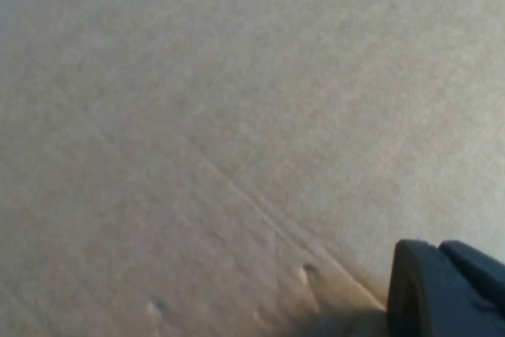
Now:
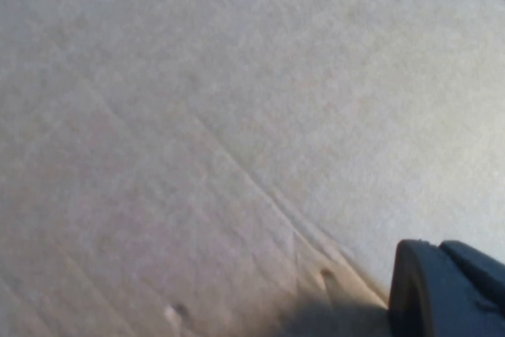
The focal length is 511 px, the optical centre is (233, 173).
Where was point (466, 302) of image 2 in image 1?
on the gripper
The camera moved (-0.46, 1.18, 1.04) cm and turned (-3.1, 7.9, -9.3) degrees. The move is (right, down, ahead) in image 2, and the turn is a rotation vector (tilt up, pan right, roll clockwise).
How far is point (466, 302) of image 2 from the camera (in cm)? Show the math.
Same point in image 1: it moves with the camera, so can't triangulate
Depth by eye ≈ 8.9 cm
